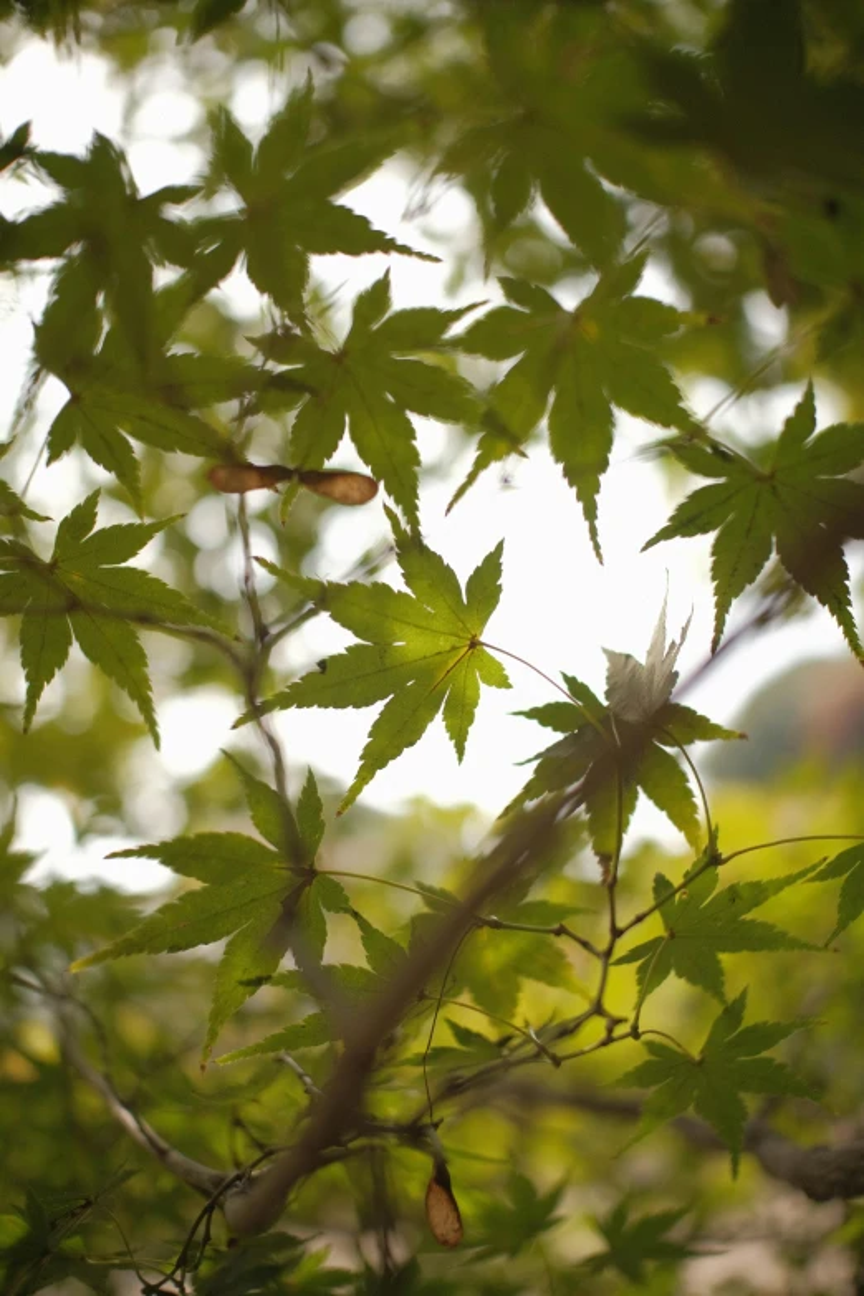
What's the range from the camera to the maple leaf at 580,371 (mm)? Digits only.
200
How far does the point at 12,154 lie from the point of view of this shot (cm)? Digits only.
18
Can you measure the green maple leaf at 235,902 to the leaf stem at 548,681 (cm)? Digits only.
7
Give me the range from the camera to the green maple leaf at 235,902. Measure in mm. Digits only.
171
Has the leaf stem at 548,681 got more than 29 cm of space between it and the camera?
No.
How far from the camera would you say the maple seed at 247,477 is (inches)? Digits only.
8
